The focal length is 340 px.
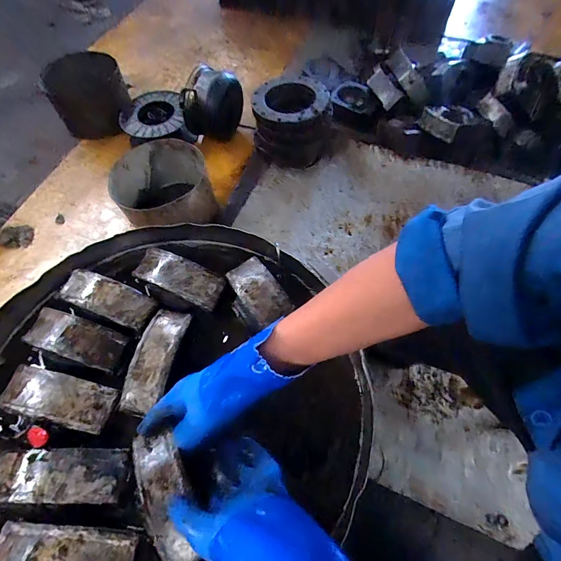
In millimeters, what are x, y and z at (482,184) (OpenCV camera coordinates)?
(729, -345, 1216)

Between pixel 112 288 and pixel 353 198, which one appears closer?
pixel 112 288

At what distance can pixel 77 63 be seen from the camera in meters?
1.242

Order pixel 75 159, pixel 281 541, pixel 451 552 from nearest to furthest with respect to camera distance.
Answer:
pixel 281 541 → pixel 451 552 → pixel 75 159

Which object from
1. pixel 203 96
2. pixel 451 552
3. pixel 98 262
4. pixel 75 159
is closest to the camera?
pixel 98 262

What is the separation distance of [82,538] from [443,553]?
0.683 metres

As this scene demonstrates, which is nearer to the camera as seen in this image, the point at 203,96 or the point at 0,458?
the point at 0,458

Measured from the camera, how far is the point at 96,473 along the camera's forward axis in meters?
0.429

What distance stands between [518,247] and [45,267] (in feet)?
3.960

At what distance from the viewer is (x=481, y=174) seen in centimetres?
123.8

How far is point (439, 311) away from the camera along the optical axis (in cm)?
30.4

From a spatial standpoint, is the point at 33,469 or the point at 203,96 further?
the point at 203,96

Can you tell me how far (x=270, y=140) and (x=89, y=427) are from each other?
105.0 cm

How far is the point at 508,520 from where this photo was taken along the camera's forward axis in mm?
706

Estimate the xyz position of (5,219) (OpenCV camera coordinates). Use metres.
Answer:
(-0.956, -0.210, 1.171)

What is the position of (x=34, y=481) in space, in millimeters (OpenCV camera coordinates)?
(-302, 247, 414)

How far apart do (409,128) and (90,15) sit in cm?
175.1

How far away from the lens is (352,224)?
1.135 metres

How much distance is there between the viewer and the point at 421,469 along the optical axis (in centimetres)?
74.0

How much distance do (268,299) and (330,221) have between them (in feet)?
2.212

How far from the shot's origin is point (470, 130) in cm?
120.7

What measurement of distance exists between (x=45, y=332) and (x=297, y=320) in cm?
40.1

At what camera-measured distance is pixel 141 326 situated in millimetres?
536
